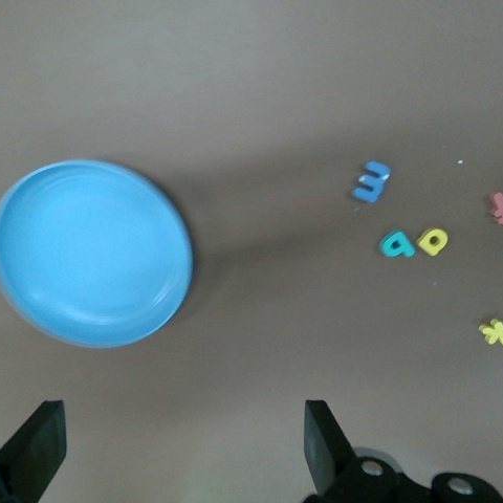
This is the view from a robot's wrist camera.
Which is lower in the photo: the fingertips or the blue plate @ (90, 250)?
The fingertips.
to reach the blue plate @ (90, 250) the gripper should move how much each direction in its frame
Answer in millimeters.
Left 115 millimeters / up 45 millimeters / forward 258 millimeters.
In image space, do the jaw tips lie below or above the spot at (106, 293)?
Below.
